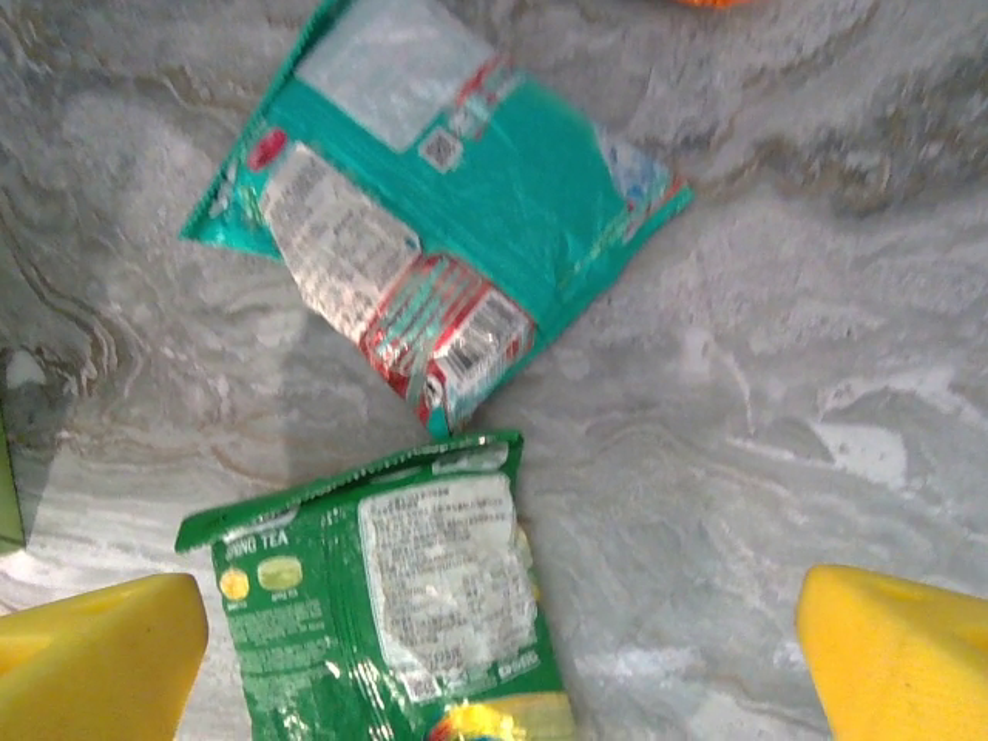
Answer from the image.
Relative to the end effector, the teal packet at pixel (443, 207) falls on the left.
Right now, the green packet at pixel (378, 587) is 126 mm from the gripper tips.
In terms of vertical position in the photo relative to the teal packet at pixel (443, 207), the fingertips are further down.
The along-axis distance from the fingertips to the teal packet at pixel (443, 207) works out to 143 mm.
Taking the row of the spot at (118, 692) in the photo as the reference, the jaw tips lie above it.
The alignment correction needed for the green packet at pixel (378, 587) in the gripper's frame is 41 mm to the left and 83 mm down.
